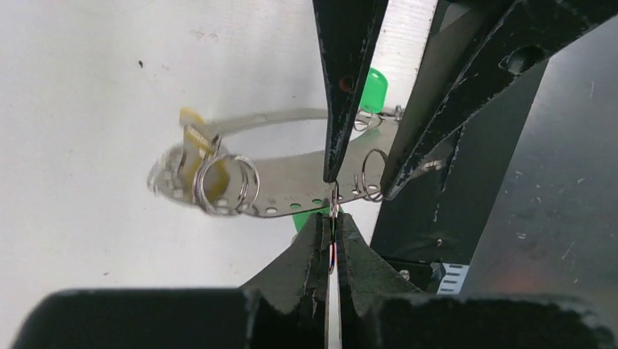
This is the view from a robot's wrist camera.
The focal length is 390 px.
Input: Between the spot at (351,33) and the spot at (543,203), which is further from where the shot was taken?
A. the spot at (351,33) B. the spot at (543,203)
Output: B
Input: At what distance from the camera does the spot at (550,249) appear?
A. 44.2 cm B. 64.5 cm
Output: A
Input: How far is the spot at (550,249) to the spot at (242,260)?
A. 36.3 cm B. 51.2 cm
Output: A
Input: Tell me how far into the scene the spot at (92,255) sits, measured from the camera.
A. 41.2 cm B. 89.6 cm
Output: A
